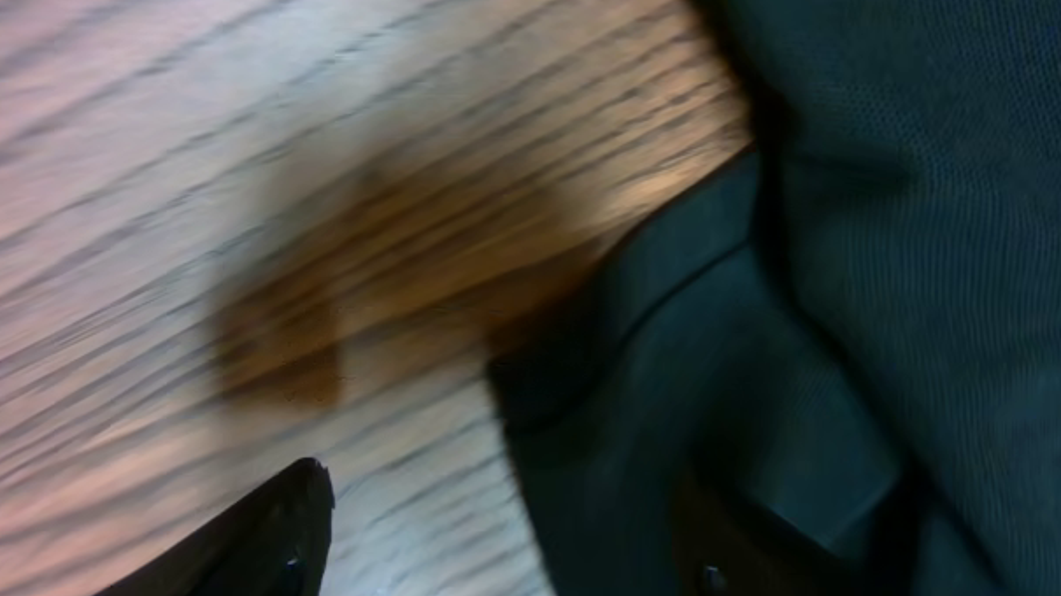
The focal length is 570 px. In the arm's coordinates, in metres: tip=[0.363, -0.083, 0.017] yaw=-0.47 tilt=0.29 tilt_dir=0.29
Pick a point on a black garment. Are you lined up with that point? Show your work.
Black garment: pixel (805, 346)
Spot straight below the gripper: (473, 426)
Offset right in the picture ≈ 0.063 m
Offset up in the picture ≈ 0.020 m
Picture right, in the arm's axes = (cos(yaw), sin(yaw)) = (cos(-0.47), sin(-0.47)) = (0.892, -0.453)
Picture up, in the arm's axes = (-sin(yaw), cos(yaw)) = (0.453, 0.892)
Move = offset right × picture right + offset up × picture up = 0.063 × (0.892, -0.453) + 0.020 × (0.453, 0.892) = (0.065, -0.011) m
Goal = tip + move = (0.363, -0.083) + (0.065, -0.011) = (0.428, -0.094) m
Length of the move = √(0.065² + (-0.011)²) = 0.066 m
Lined up (within 0.02 m)? 0.066 ≥ 0.02, so no
